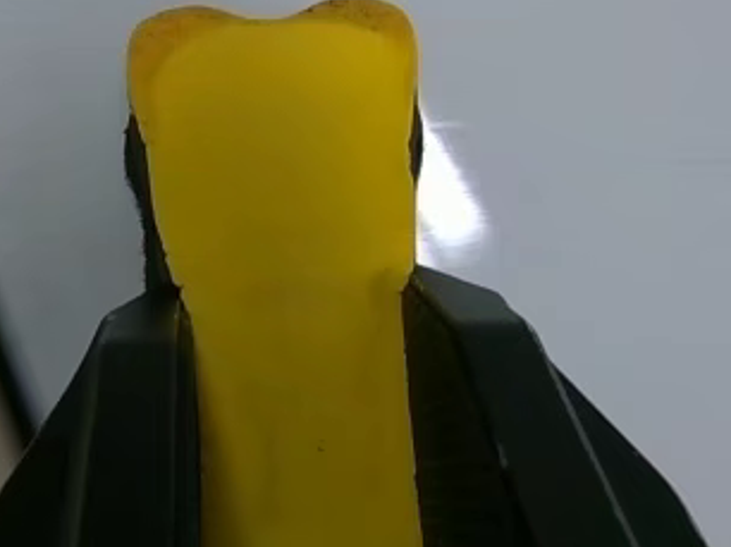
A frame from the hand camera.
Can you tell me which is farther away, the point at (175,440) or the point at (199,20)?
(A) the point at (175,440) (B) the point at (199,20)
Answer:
B
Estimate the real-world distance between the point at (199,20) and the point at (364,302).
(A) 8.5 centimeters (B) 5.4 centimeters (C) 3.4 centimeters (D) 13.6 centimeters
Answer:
C
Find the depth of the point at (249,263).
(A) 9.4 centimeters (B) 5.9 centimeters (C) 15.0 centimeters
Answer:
A
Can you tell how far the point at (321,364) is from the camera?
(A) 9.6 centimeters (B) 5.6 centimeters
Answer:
A
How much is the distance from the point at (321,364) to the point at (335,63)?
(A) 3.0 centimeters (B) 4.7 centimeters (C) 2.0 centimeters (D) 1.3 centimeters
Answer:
A
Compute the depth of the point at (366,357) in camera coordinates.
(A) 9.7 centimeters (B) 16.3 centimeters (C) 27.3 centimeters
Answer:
A
